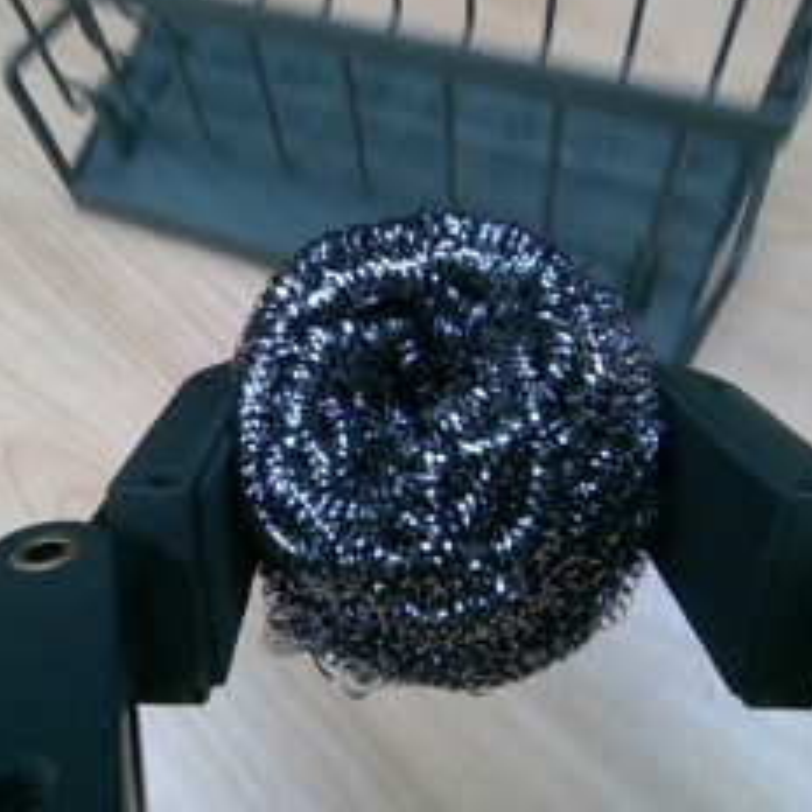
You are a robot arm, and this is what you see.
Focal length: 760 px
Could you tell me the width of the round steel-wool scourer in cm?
approx. 4.7 cm
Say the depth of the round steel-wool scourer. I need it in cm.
approx. 8.4 cm
